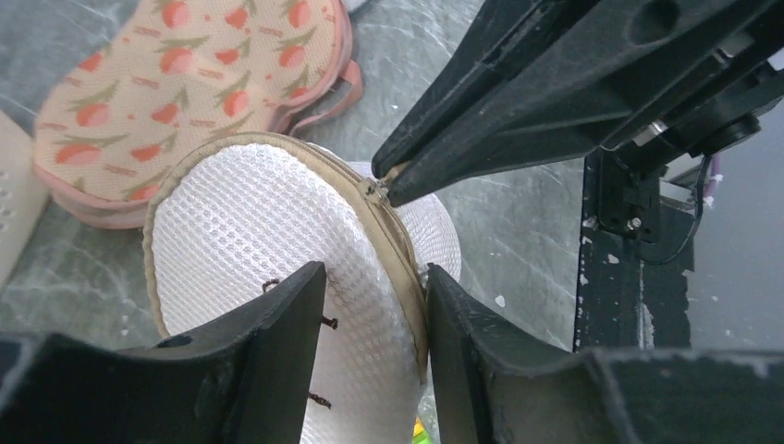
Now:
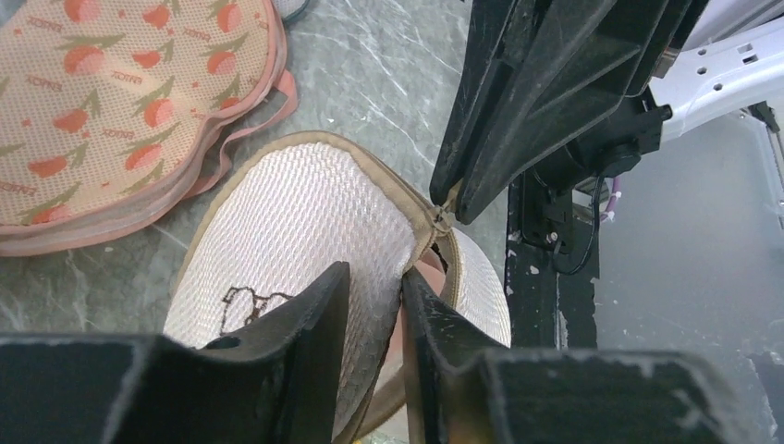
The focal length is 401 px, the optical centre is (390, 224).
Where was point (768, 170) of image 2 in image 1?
out of view
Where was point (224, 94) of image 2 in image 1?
[293, 85]
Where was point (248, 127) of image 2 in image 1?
[315, 115]
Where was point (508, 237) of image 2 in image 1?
[583, 223]
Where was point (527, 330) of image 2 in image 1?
[604, 324]
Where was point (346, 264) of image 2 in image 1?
moved
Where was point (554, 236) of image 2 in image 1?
[636, 222]
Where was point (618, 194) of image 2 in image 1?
[718, 177]
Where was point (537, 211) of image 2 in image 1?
[617, 195]
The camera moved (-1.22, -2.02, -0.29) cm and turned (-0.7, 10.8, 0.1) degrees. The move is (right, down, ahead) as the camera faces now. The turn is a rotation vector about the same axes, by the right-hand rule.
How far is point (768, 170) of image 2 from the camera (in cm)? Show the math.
Match in image 1: out of view, so can't triangulate
Depth ≈ 66.1 cm
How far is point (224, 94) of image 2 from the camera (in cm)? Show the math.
Match in image 1: (293, 85)
Lens distortion: small
Corrected for the turn = (293, 85) rotated by (0.7, -10.8, -0.1) degrees = (207, 70)
Parallax in y = 70 − 94 = -24 px
Pixels from centre = 70 − 224 = -154 px
Depth = (focal length × move down − pixels from centre × move ahead) / parallax = (401 × (-2.02) − (-154) × (-0.29)) / (-24) = (-810.02 − 44.66) / (-24) = -854.68 / (-24) = 35.6 cm
